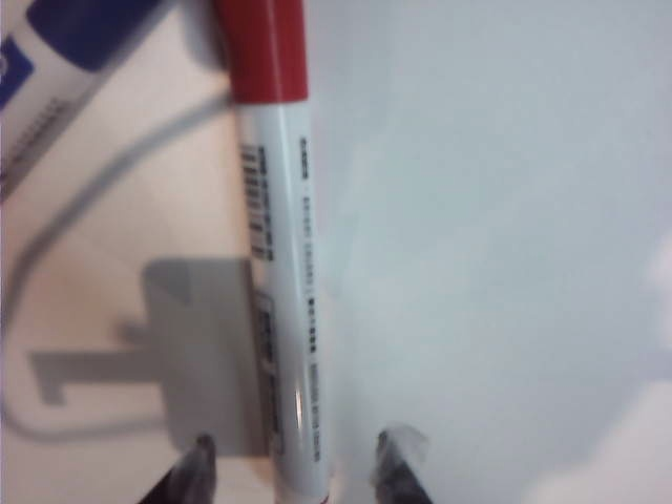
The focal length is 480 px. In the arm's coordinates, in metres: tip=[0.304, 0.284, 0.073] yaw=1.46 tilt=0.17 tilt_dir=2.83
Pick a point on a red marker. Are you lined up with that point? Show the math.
Red marker: at (285, 264)
Where the gripper would land: (304, 362)
Offset right in the picture ≈ -0.004 m
Offset up in the picture ≈ 0.027 m
Picture right, in the arm's axes = (cos(yaw), sin(yaw)) = (cos(1.46), sin(1.46)) = (0.111, 0.994)
Picture up, in the arm's axes = (-sin(yaw), cos(yaw)) = (-0.994, 0.111)
Move = offset right × picture right + offset up × picture up = -0.004 × (0.111, 0.994) + 0.027 × (-0.994, 0.111) = (-0.027, -0.001) m
Goal = tip + move = (0.304, 0.284) + (-0.027, -0.001) = (0.277, 0.283) m
Distance to move = √((-0.027)² + (-0.001)²) = 0.027 m
Lined up (within 0.02 m)? 0.027 ≥ 0.02, so no
